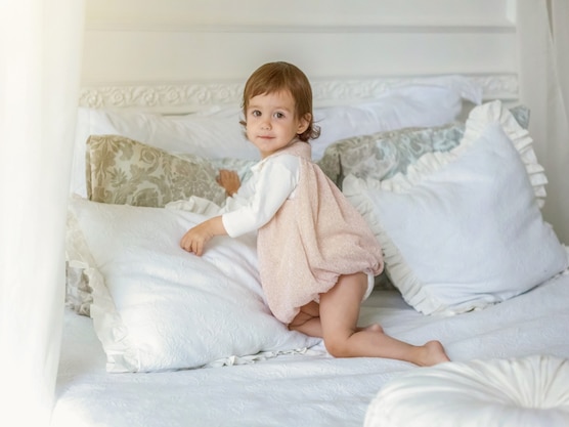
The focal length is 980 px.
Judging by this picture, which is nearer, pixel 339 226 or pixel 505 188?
pixel 339 226

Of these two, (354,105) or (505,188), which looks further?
(354,105)

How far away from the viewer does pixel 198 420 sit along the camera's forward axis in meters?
1.51

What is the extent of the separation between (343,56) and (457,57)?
0.39 metres

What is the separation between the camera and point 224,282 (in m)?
1.93

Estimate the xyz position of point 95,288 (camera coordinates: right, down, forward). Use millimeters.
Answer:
(-360, 143, 1876)

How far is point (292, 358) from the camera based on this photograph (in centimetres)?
190

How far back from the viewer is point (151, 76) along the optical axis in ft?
8.50

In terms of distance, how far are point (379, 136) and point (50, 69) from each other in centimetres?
114

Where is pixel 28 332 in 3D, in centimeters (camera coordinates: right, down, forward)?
(-40, 19, 154)

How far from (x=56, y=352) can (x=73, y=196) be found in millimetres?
536

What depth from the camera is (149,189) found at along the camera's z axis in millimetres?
2157

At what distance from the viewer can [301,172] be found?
6.56ft

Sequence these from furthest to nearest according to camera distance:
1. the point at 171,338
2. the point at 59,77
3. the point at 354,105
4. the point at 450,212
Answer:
the point at 354,105 > the point at 450,212 > the point at 171,338 > the point at 59,77

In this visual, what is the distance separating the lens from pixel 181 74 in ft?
8.63

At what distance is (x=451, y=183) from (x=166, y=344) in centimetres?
90

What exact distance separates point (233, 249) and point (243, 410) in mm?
549

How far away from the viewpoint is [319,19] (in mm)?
2799

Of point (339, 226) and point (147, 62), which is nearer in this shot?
point (339, 226)

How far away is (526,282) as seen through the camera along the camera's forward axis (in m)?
2.27

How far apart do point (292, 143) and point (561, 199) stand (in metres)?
1.15

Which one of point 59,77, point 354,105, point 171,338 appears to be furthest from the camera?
point 354,105

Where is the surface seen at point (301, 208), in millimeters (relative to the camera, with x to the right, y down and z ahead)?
(34, -10, 1964)
